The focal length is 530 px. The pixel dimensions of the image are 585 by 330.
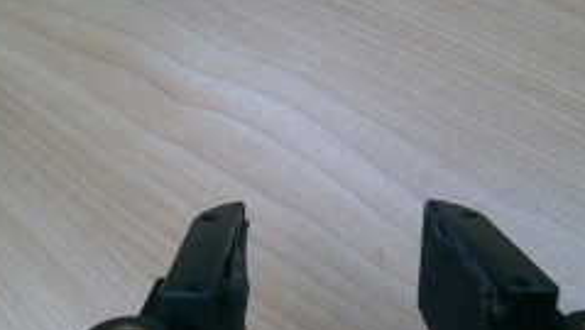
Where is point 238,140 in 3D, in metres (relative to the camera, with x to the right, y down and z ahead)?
(-0.019, -0.008, 0.186)

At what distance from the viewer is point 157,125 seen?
19.5 cm

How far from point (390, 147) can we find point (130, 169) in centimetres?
9.0

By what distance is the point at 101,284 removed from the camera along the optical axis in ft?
0.549

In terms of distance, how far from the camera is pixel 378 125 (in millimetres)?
181

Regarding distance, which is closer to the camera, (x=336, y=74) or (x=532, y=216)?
(x=532, y=216)

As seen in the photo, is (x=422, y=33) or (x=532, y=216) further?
(x=422, y=33)

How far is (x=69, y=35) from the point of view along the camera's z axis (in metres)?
0.225

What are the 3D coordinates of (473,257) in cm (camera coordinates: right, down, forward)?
(2.7, 1.4, 7.8)

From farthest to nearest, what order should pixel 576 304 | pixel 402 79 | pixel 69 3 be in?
pixel 69 3
pixel 402 79
pixel 576 304

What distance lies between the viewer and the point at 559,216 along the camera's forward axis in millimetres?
157

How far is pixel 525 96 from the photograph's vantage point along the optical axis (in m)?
0.178

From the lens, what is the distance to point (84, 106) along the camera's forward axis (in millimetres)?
205

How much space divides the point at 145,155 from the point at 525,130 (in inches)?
5.04

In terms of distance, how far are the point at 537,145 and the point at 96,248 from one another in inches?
5.76

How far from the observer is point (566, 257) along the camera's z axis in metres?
0.150

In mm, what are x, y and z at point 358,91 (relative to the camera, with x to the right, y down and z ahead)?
(23, -25, 189)

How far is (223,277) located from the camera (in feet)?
0.254

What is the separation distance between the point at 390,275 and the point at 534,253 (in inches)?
1.65

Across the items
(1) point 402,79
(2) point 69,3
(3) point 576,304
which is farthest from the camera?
(2) point 69,3

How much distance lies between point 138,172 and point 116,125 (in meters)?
0.023

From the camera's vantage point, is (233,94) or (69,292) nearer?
(69,292)

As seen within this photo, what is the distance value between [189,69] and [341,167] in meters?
0.073
